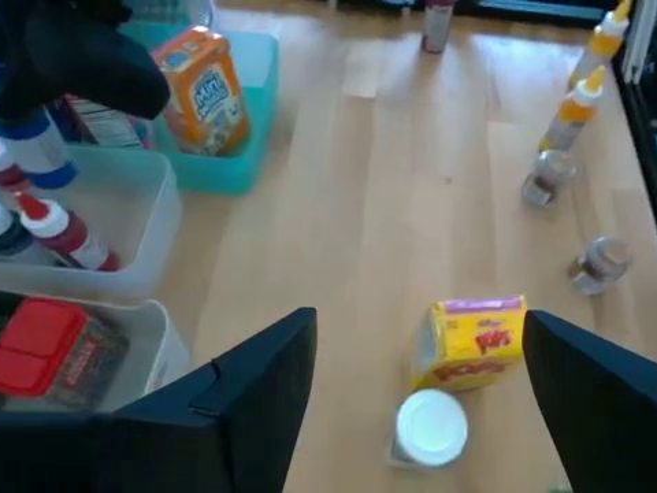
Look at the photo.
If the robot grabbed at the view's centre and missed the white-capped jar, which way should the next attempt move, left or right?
right

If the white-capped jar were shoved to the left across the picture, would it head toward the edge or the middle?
the middle

